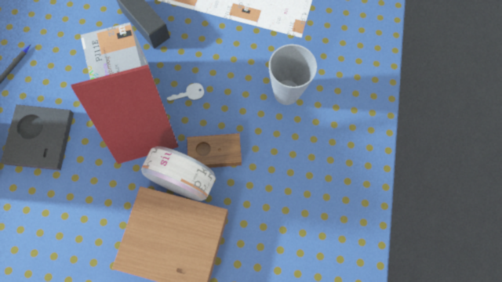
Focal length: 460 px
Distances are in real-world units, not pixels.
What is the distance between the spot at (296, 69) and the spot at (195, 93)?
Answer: about 14 cm
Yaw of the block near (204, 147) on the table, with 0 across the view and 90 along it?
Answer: about 5°
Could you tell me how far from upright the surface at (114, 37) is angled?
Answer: about 90°
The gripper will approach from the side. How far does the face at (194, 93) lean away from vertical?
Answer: about 90°
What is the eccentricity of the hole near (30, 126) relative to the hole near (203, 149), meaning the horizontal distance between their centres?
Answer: about 23 cm
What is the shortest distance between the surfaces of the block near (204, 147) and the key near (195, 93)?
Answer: about 6 cm
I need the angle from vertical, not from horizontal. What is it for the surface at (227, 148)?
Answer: about 90°
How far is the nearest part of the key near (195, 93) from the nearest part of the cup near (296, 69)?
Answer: about 9 cm
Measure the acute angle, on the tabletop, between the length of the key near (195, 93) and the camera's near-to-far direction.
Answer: about 71°
